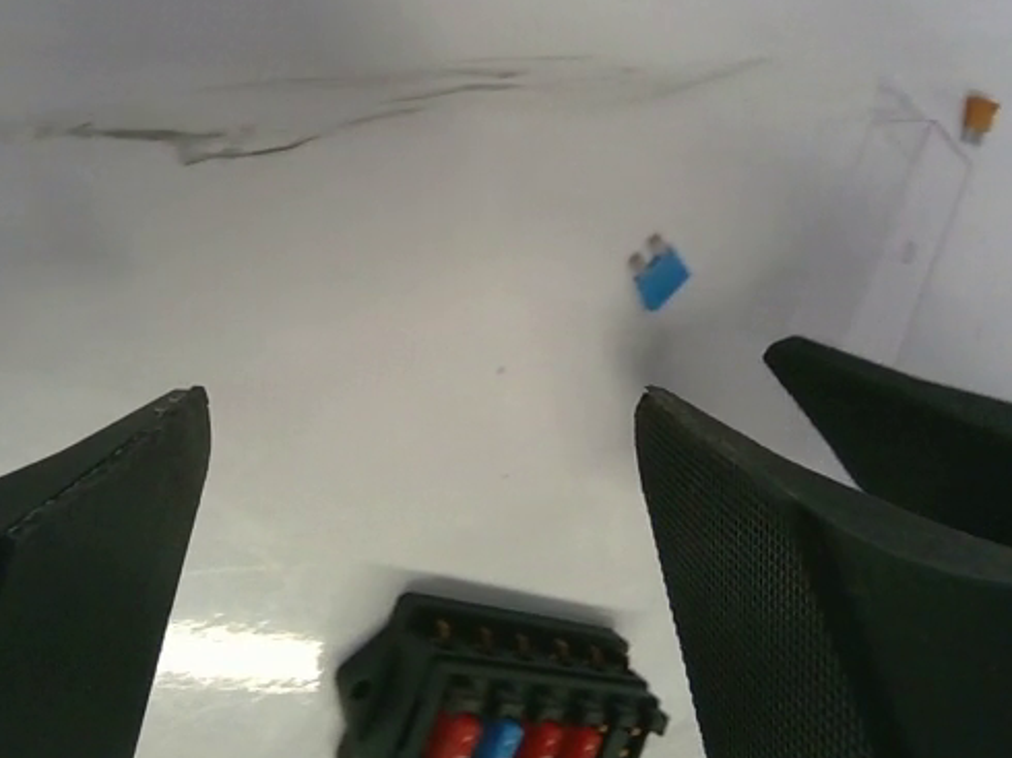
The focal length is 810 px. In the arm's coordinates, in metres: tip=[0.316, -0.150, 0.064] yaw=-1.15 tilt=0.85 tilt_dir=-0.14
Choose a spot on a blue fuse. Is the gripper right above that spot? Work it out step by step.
Blue fuse: at (657, 271)
Spot straight below the gripper: (273, 338)
Offset right in the image ≈ 0.130 m
Offset up in the image ≈ 0.006 m
Image right, in the arm's axes = (cos(yaw), sin(yaw)) = (cos(-1.15), sin(-1.15)) = (0.408, -0.913)
Image up, in the arm's axes = (-sin(yaw), cos(yaw)) = (0.913, 0.408)
Move = offset right × image right + offset up × image up = 0.130 × (0.408, -0.913) + 0.006 × (0.913, 0.408) = (0.059, -0.116) m
Goal = tip + move = (0.316, -0.150) + (0.059, -0.116) = (0.375, -0.266) m
Length of the move = √(0.059² + (-0.116)²) = 0.130 m
Lined up (within 0.02 m)? 0.130 ≥ 0.02, so no
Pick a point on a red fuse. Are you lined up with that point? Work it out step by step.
Red fuse: at (455, 732)
Spot straight below the gripper: (273, 338)
Offset right in the image ≈ 0.030 m
Offset up in the image ≈ -0.099 m
Image right, in the arm's axes = (cos(yaw), sin(yaw)) = (cos(-1.15), sin(-1.15)) = (0.408, -0.913)
Image up, in the arm's axes = (-sin(yaw), cos(yaw)) = (0.913, 0.408)
Move = offset right × image right + offset up × image up = 0.030 × (0.408, -0.913) + (-0.099) × (0.913, 0.408) = (-0.078, -0.068) m
Goal = tip + move = (0.316, -0.150) + (-0.078, -0.068) = (0.238, -0.218) m
Length of the move = √((-0.078)² + (-0.068)²) = 0.103 m
Lined up (within 0.02 m)? 0.103 ≥ 0.02, so no
